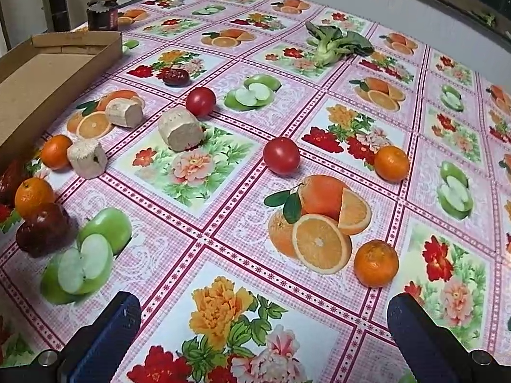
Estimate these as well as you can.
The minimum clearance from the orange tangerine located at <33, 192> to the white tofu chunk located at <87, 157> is 2.8 cm.
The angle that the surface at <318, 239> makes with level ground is 1°.
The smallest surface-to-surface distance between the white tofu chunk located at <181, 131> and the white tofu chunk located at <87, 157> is 5.1 cm.
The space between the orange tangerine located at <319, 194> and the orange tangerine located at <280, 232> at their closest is 1.6 cm.
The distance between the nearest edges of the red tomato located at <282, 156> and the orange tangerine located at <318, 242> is 3.7 cm.
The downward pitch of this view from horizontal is 52°.
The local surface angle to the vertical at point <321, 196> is 89°.
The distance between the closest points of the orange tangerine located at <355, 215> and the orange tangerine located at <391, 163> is 3.1 cm.
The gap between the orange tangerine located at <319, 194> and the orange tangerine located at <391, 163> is 3.4 cm.
